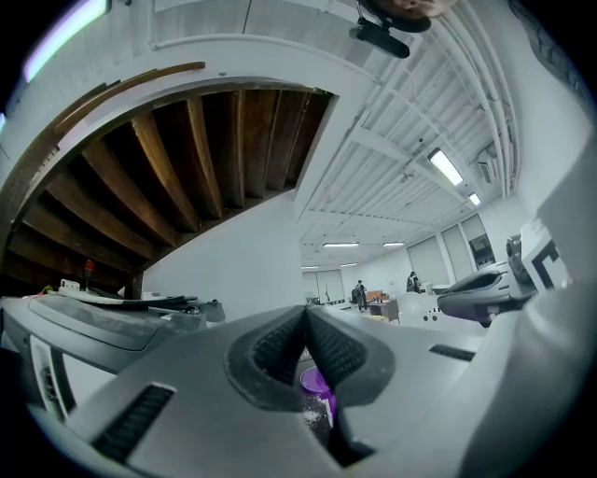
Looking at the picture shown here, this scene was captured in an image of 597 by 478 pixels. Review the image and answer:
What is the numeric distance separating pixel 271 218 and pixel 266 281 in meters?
0.746

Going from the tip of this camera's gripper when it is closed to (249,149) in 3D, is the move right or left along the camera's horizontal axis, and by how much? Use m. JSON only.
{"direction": "left", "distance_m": 0.445}

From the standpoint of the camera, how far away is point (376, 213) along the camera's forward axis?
302.7cm

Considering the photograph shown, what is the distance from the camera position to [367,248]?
4561 mm

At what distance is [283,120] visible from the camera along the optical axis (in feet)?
3.132

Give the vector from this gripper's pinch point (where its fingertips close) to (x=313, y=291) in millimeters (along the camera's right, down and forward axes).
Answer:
(432, 2034, 5015)

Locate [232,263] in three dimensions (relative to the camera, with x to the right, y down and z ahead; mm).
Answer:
(-725, 280, 1364)

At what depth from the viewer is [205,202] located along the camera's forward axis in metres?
1.094

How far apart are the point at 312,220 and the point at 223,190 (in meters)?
1.949

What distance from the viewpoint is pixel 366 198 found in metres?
2.483

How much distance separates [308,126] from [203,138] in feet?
3.100

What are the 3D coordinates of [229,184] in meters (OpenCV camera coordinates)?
(-0.672, -0.483, 1.160)

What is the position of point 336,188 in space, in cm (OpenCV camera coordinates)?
(54.8, -79.0, 216.9)

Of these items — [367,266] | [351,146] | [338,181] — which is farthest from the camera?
[367,266]

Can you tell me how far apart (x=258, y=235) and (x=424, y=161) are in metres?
2.502

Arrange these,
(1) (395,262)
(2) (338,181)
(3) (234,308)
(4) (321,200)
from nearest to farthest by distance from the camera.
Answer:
(3) (234,308)
(2) (338,181)
(4) (321,200)
(1) (395,262)

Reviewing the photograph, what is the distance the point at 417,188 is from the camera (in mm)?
2198

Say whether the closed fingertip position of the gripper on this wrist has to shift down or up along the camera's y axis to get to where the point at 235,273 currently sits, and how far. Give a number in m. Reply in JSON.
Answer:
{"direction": "down", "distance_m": 0.321}

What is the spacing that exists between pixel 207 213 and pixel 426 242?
6444mm

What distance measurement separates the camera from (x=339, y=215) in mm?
2871

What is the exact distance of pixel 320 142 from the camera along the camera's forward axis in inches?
45.60

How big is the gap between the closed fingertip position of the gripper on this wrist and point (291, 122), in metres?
1.329

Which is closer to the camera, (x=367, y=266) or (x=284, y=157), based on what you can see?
(x=284, y=157)

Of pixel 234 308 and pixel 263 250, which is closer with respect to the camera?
pixel 234 308

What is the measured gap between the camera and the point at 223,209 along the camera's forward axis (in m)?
1.382

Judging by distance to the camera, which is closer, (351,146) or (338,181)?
(351,146)

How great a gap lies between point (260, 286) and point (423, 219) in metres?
4.850
